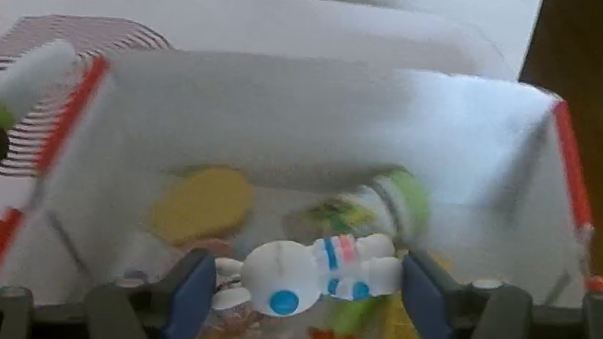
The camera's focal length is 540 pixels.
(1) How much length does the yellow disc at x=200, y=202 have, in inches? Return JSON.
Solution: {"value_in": 2.9}
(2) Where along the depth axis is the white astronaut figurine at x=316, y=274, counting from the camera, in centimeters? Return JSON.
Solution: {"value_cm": 14.1}
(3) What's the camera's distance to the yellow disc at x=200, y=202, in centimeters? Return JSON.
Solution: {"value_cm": 35.0}
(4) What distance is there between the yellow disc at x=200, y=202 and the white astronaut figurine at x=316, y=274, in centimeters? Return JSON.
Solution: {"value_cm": 22.2}
